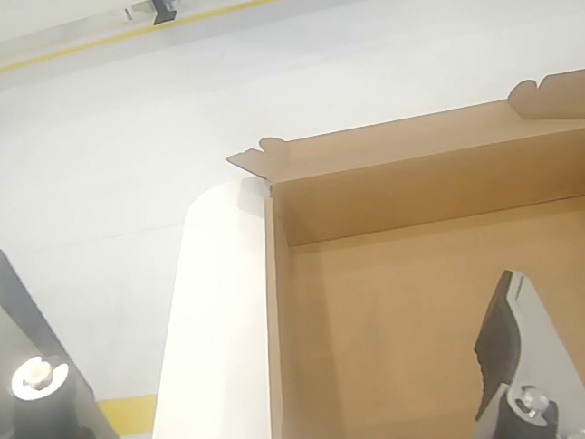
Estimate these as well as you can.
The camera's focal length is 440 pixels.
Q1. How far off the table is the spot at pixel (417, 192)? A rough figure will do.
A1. 0.04 meters

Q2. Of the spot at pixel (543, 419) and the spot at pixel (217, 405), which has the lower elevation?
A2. The spot at pixel (217, 405)

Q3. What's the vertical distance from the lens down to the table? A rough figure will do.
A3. 0.31 meters

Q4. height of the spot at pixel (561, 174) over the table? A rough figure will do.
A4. 0.03 meters

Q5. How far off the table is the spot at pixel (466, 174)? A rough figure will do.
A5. 0.04 meters

